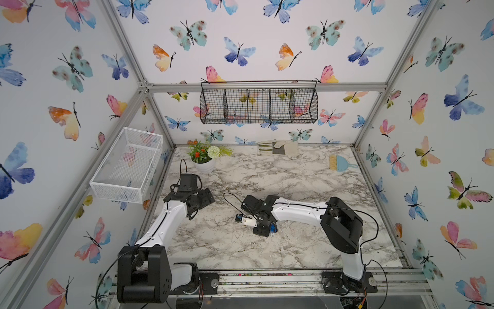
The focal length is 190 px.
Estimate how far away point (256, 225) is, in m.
0.791
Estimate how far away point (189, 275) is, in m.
0.632
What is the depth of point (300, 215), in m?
0.554
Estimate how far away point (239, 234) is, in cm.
87.8
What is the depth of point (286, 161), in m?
1.157
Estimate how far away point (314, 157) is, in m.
1.178
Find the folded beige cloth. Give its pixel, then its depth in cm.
(282, 147), 122.3 cm
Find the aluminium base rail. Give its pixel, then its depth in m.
(182, 279), 0.596 m
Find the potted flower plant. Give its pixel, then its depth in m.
(203, 156), 0.986 m
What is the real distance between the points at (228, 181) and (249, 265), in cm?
43.4
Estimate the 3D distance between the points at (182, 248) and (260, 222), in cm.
38.3
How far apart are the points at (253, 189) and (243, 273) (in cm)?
39.4
